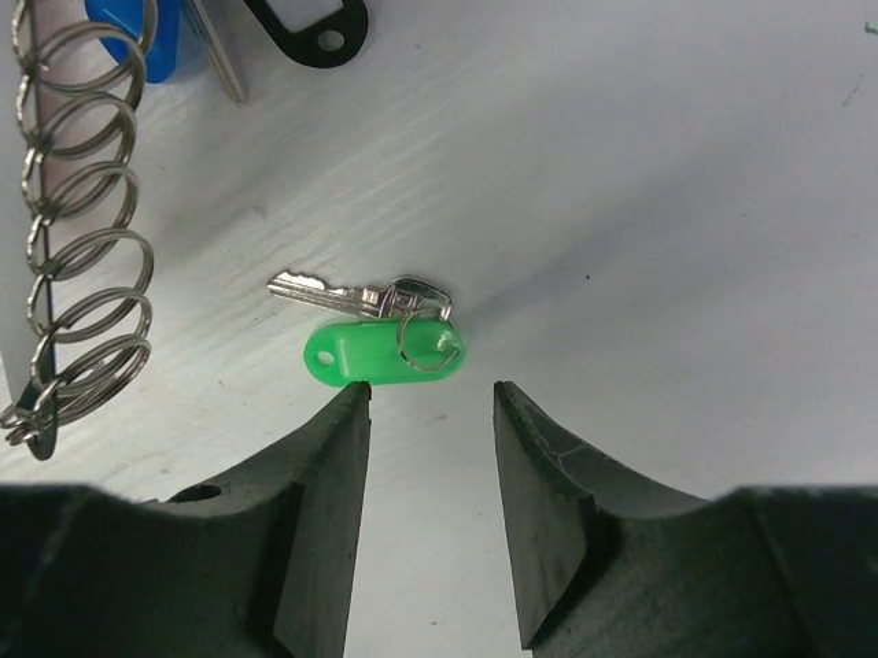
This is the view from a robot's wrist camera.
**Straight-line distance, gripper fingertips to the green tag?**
approx 3.1 cm

